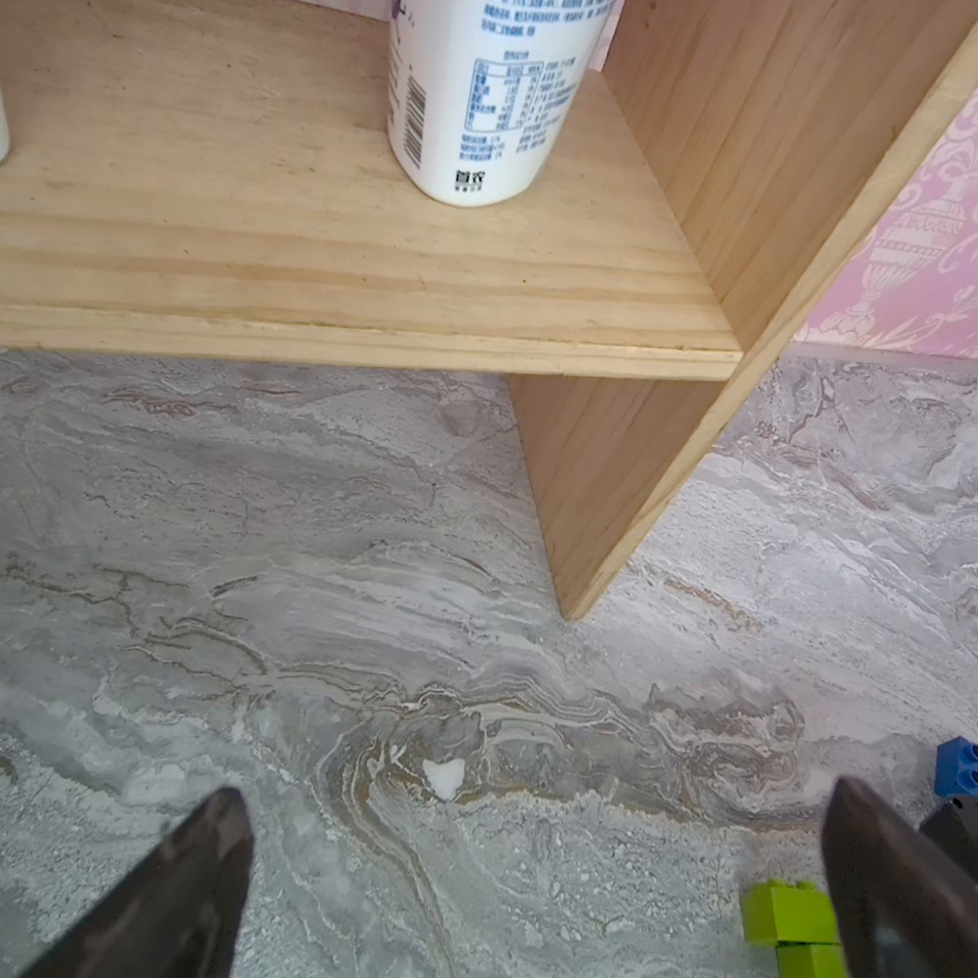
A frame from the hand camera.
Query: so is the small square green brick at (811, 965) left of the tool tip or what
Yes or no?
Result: No
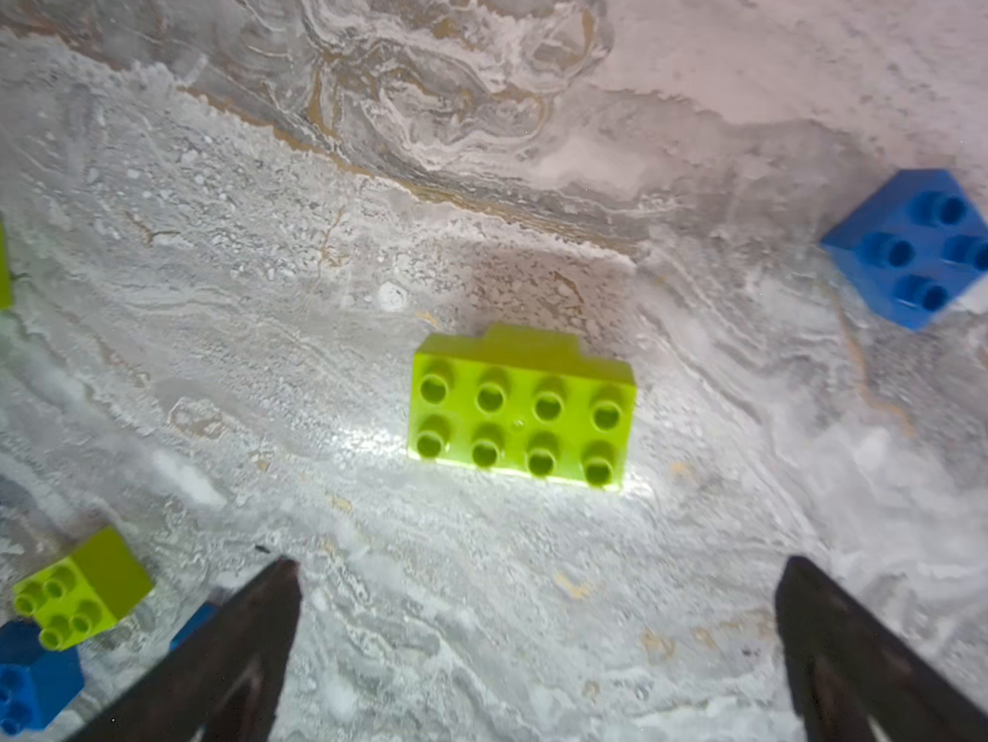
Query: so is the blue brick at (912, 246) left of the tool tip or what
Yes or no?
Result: No
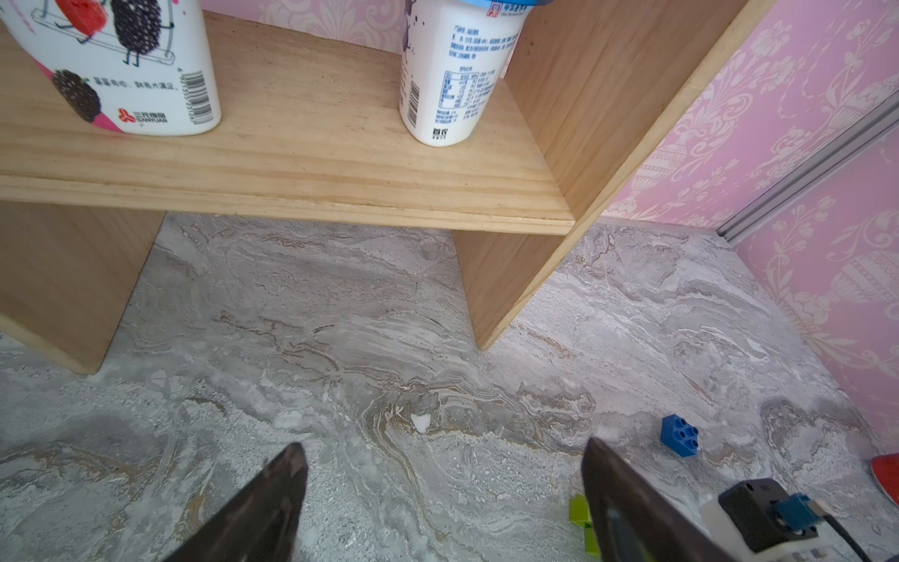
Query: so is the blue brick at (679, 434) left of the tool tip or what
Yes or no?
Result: No
